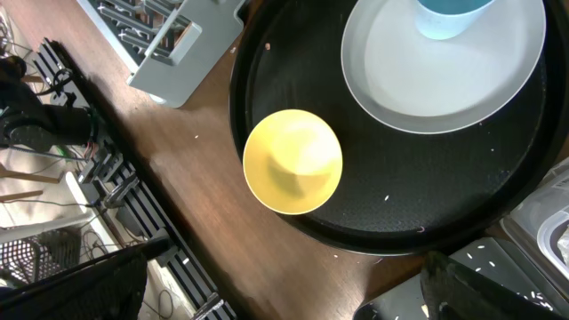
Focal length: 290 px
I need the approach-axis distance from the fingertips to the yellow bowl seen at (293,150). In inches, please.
10.7in.
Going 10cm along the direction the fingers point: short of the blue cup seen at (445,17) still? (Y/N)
Y.
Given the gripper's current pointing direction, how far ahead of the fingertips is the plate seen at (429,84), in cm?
25.1cm.
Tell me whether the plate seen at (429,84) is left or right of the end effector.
Right.
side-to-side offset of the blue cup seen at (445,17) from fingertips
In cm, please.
13.5cm to the right.
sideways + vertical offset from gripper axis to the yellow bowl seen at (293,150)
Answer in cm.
1.3cm to the right, then 7.3cm down.
